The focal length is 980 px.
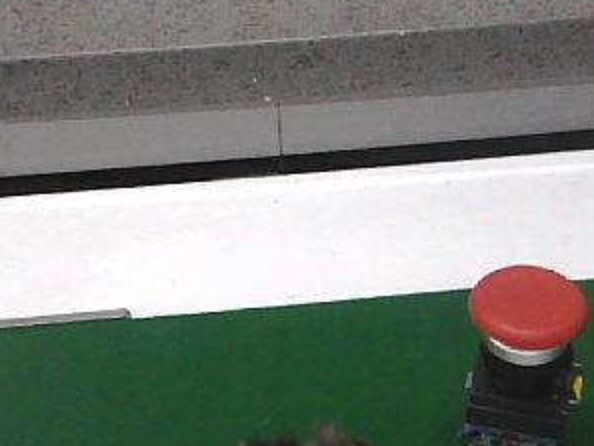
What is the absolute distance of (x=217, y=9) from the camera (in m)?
0.60

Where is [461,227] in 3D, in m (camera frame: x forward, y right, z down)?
(0.580, 0.097, 0.002)

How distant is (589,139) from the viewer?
2.109ft

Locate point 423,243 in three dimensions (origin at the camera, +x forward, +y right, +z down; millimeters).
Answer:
(570, 73, 12)

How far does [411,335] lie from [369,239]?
6.56 inches

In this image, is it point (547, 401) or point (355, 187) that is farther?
point (355, 187)

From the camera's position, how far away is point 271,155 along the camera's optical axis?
0.63 meters

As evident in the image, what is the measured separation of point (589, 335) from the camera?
40.7cm

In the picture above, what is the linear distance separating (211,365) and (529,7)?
30.6 cm

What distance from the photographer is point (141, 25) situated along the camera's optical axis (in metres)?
0.59

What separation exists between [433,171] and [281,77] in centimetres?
11.6

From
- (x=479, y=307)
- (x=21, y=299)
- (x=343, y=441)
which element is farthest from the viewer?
(x=21, y=299)

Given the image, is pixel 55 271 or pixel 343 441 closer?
pixel 343 441

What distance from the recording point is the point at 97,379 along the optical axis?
40.6 centimetres

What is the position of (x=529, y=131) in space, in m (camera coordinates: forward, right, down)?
(0.631, 0.148, -0.059)

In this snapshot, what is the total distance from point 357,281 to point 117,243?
14.8 cm

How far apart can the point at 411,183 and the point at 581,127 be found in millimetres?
117

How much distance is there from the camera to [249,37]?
1.876 feet

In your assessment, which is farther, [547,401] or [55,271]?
[55,271]

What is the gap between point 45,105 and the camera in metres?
0.59

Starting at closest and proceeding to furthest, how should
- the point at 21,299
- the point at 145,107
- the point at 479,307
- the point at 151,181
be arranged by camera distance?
the point at 479,307 → the point at 21,299 → the point at 145,107 → the point at 151,181

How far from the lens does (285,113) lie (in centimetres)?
60.8

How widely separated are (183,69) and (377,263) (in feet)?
0.52
